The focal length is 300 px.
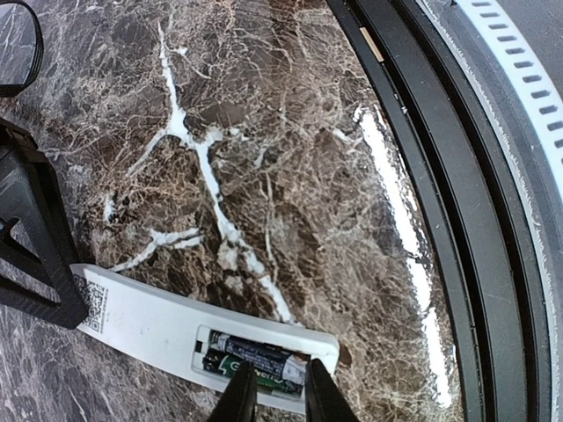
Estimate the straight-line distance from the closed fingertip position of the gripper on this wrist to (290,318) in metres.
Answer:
0.045

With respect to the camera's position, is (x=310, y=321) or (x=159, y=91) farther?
(x=159, y=91)

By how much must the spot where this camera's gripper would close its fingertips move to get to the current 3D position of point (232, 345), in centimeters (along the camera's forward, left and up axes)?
(2.8, 2.0, -0.3)

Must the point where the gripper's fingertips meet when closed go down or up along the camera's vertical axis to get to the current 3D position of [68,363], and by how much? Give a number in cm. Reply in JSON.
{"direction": "down", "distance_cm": 5.1}

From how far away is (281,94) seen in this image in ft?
0.516

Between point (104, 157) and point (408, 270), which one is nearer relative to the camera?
point (408, 270)

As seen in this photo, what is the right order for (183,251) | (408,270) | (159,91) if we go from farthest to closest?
(159,91) → (183,251) → (408,270)

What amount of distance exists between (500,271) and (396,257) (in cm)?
5.9

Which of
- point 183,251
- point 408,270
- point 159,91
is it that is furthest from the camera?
point 159,91

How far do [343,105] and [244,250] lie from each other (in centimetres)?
9.1

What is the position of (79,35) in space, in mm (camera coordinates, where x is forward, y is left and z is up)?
(212, 185, 168)

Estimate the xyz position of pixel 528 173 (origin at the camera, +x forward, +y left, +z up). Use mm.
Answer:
(121, -136, 20)

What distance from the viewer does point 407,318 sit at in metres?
0.126

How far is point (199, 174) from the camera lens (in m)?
0.158

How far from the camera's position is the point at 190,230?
0.154 m

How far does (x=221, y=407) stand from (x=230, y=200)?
0.105m

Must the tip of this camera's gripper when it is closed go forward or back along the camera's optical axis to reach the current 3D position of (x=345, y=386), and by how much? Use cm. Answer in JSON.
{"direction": "forward", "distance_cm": 3.4}

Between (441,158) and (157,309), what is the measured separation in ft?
0.513

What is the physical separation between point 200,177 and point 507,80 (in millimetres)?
190

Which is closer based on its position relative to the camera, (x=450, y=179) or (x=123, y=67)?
(x=450, y=179)

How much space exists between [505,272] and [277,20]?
19.7cm

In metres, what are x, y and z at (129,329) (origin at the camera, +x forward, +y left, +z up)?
(0.128, 0.070, -0.057)

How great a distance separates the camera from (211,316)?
0.124m

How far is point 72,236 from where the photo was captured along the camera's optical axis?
15.4 cm

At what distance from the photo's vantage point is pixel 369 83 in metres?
0.149

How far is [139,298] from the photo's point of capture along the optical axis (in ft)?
0.427

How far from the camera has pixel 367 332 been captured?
0.129m
